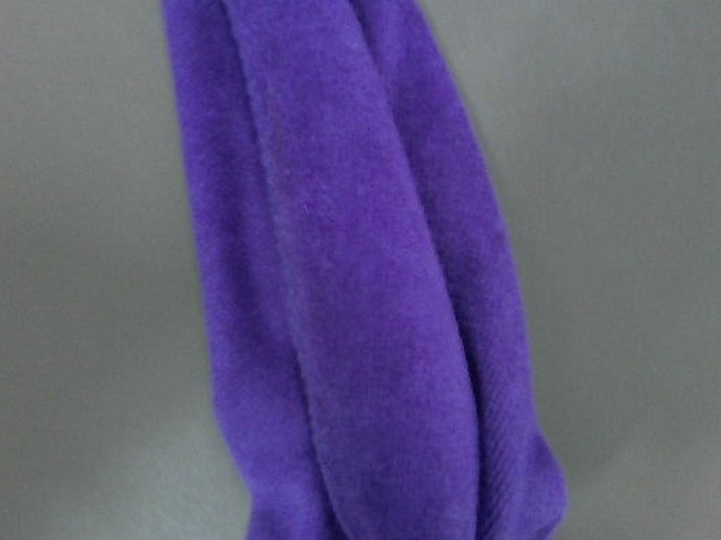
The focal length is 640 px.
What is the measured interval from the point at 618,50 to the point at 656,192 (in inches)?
1.40

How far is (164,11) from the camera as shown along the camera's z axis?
0.15 meters

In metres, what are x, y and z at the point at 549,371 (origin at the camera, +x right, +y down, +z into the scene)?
(0.048, 0.026, 0.164)

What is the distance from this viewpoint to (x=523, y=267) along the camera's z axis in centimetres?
16.0

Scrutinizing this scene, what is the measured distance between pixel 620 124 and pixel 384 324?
0.252 ft

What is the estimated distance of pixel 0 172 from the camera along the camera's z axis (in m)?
0.16

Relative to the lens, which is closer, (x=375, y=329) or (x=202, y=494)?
(x=375, y=329)

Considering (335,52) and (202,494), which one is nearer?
(335,52)

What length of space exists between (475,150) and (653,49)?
5.0cm

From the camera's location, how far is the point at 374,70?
0.471 feet

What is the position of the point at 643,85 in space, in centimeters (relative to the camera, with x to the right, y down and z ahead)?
(6.9, -4.5, 15.4)

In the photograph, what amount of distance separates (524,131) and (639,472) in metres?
0.09

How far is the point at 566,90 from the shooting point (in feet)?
0.51

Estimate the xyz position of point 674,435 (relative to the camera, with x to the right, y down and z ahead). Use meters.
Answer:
(0.082, 0.043, 0.166)

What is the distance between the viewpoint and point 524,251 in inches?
6.29

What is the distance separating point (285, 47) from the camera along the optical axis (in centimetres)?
14.1

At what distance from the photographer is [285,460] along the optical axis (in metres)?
0.15

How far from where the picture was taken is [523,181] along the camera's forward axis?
15.8cm

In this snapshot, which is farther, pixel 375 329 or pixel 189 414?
pixel 189 414

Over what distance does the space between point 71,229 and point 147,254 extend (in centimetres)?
2.0

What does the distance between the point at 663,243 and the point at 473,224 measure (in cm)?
5.1
